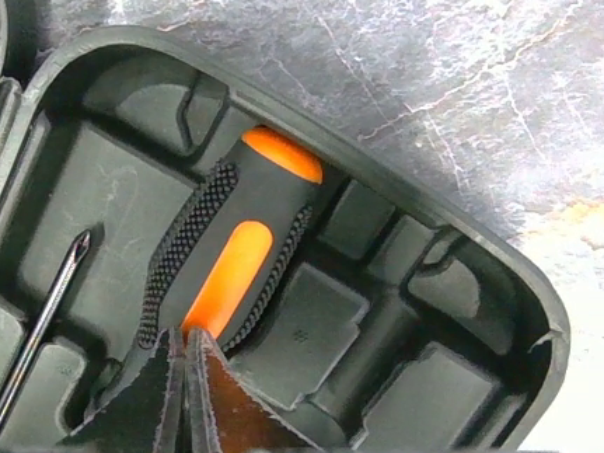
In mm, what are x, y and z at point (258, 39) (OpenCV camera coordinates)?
(-12, -49, 165)

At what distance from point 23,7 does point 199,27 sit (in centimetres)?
4.6

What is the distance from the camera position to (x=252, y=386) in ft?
0.535

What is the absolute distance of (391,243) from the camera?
0.545 feet

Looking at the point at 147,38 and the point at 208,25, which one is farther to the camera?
the point at 208,25

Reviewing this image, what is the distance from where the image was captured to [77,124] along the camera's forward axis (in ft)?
0.519

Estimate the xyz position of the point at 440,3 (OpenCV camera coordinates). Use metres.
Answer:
(0.033, -0.055, 0.162)

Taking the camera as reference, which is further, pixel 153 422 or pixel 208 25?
pixel 208 25

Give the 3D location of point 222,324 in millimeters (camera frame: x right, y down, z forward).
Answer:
(-20, 24, 144)

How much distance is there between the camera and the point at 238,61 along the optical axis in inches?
6.55

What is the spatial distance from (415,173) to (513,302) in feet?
0.135

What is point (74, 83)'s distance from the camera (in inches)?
5.85

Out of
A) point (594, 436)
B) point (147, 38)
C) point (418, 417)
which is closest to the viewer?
point (147, 38)

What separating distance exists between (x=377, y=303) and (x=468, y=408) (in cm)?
3.5

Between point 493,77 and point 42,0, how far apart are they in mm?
123

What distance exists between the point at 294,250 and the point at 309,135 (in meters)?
0.031

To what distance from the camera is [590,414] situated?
185 mm

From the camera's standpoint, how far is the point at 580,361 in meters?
0.181

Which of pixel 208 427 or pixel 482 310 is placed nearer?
pixel 208 427

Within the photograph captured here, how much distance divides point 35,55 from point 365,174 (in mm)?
95

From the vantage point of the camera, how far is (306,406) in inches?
6.54

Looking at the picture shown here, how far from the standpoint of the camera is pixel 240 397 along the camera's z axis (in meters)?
0.096

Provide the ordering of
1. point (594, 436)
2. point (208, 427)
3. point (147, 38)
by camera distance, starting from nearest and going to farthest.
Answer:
1. point (208, 427)
2. point (147, 38)
3. point (594, 436)
